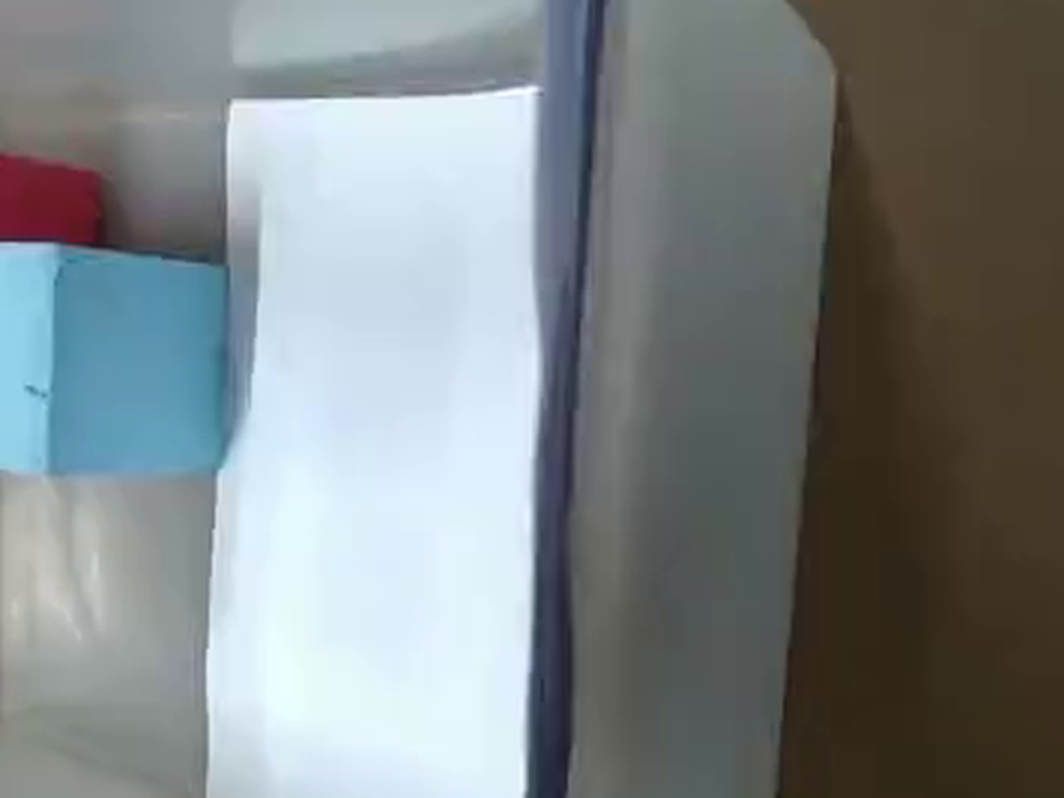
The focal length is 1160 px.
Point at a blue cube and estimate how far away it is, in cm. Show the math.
Location: (64, 357)
Opposite edges: (66, 472), (75, 248)
Size in pixels = √((75 - 66)² + (472 - 248)²) = 224 px
Actual size ≈ 5.8 cm
Depth = focal length · actual size / size in pixels = 1160 · 5.8 / 224 = 30.0 cm
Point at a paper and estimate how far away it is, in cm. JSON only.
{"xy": [369, 653], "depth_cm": 32.4}
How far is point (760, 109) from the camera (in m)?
0.208
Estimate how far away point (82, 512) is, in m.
0.385
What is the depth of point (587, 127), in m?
0.142
